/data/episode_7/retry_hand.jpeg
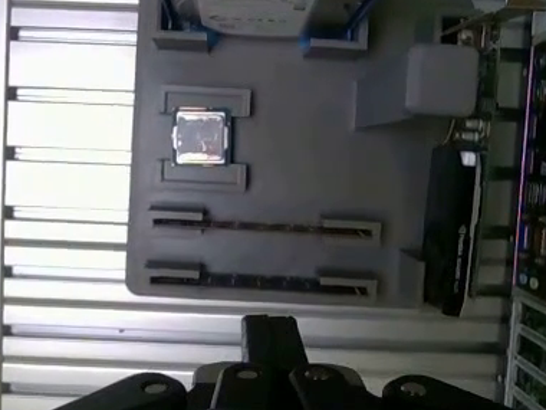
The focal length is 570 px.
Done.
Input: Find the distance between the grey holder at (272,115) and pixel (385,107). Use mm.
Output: 97 mm.
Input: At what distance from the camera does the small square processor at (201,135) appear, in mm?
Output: 351 mm.
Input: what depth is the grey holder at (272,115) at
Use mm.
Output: 364 mm.
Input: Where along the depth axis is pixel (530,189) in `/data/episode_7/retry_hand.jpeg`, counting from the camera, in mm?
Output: 367 mm.
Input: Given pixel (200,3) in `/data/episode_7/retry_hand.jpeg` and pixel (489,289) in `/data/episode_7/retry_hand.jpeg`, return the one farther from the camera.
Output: Pixel (489,289) in `/data/episode_7/retry_hand.jpeg`.
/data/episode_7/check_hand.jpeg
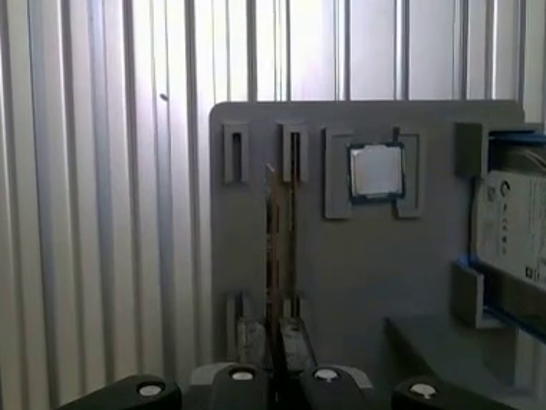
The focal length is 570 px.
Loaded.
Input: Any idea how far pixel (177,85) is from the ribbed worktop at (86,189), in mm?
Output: 90 mm.
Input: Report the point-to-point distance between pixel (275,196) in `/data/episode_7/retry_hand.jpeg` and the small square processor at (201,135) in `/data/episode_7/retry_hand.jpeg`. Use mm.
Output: 61 mm.
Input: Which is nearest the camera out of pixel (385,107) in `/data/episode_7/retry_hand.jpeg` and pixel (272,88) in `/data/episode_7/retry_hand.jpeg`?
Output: Pixel (385,107) in `/data/episode_7/retry_hand.jpeg`.
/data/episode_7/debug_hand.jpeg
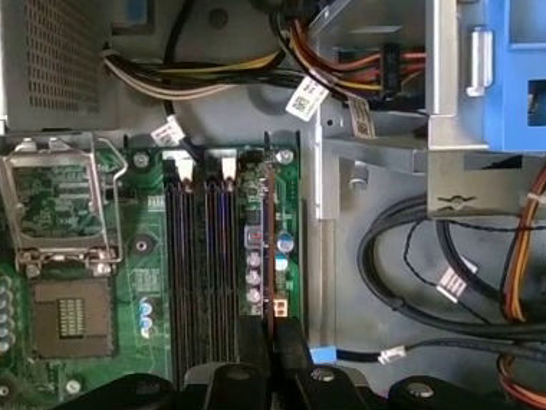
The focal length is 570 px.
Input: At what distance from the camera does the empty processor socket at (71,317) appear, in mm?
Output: 286 mm.
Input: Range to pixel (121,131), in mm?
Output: 286 mm.
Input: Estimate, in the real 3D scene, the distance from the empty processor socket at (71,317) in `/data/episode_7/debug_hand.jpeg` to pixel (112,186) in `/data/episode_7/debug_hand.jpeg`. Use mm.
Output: 73 mm.
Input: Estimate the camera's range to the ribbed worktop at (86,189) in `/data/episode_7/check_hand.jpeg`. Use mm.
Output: 365 mm.
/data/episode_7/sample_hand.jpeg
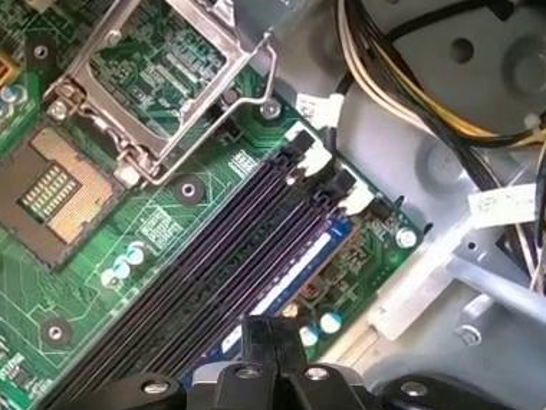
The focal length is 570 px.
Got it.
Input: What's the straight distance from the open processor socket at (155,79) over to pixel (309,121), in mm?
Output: 61 mm.
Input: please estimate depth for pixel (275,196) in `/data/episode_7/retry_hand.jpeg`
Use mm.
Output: 368 mm.
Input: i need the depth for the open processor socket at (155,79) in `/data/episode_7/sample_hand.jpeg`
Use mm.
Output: 207 mm.
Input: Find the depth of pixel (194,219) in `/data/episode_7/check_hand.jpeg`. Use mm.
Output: 375 mm.
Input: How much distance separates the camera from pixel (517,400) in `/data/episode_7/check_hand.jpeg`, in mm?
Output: 260 mm.
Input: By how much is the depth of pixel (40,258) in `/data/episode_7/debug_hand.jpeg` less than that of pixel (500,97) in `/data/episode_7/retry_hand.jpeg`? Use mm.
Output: 110 mm.
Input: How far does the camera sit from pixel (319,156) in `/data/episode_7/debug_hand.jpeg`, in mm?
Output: 292 mm.
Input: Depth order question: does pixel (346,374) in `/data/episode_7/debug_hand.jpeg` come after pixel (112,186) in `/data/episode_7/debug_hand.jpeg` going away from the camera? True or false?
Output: False.
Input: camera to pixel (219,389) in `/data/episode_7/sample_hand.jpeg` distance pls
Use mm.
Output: 111 mm.
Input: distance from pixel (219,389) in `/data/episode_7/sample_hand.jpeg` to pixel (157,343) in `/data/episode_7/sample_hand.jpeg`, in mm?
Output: 108 mm.
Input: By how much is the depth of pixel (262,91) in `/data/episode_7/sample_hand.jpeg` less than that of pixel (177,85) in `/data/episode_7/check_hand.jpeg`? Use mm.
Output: 159 mm.
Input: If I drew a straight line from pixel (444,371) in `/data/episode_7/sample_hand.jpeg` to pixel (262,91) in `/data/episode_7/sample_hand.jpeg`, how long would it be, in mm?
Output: 141 mm.
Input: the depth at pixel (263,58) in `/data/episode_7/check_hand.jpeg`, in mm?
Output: 365 mm.
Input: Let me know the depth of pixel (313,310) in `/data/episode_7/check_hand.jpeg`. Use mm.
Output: 383 mm.
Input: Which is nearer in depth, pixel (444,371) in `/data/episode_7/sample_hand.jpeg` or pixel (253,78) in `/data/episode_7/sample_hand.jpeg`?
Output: Pixel (253,78) in `/data/episode_7/sample_hand.jpeg`.
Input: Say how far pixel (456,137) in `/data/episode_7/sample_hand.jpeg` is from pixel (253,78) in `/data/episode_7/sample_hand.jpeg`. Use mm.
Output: 80 mm.
